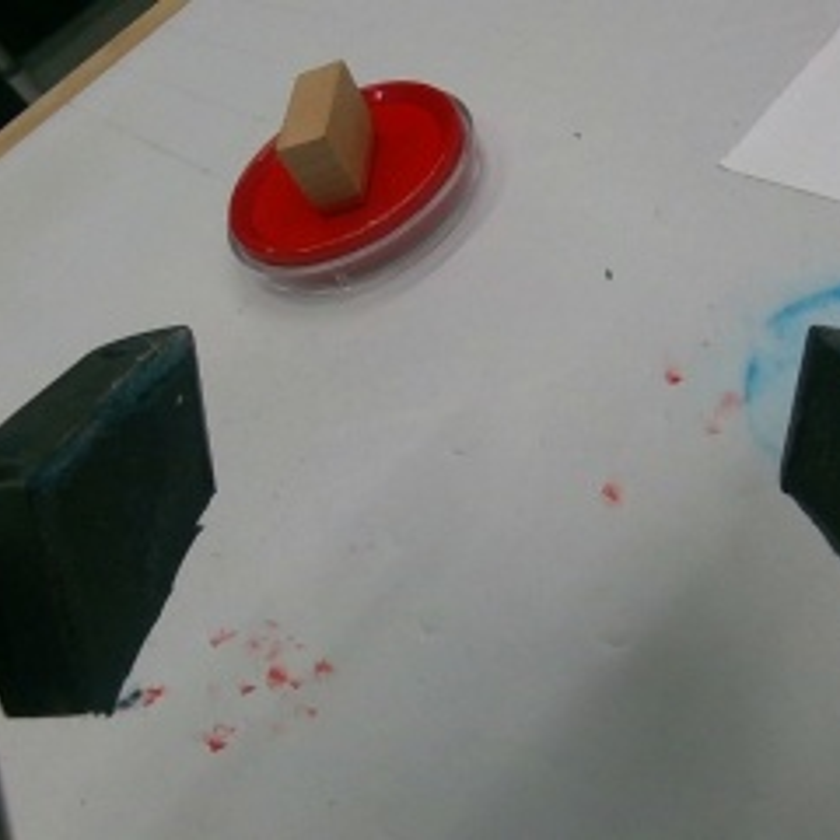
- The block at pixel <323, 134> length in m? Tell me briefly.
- Roughly 0.040 meters at its longest.
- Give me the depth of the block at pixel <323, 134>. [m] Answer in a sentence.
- Its depth is about 0.193 meters.
